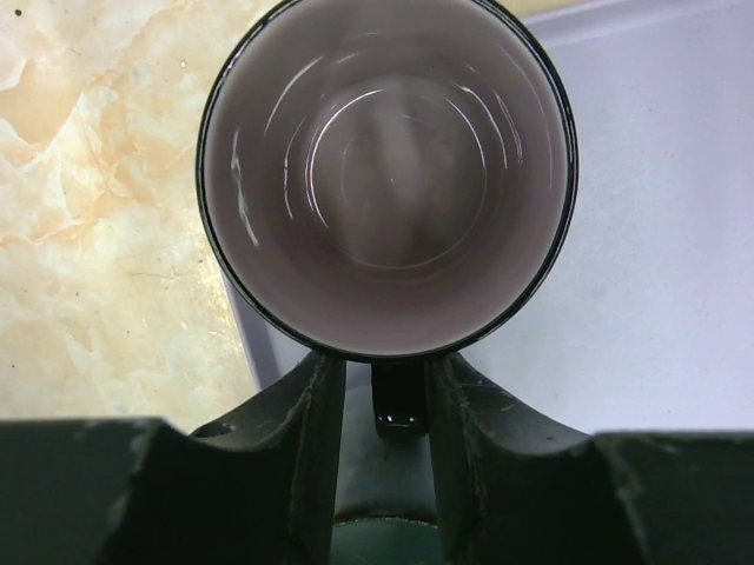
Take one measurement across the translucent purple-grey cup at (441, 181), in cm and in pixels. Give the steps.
Physical size: about 8.7 cm
Endpoints: (197, 181), (576, 181)
Size in the image = 576 - 197 = 379 px
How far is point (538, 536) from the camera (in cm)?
4.3
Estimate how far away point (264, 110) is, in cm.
11.5
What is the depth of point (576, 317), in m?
0.199
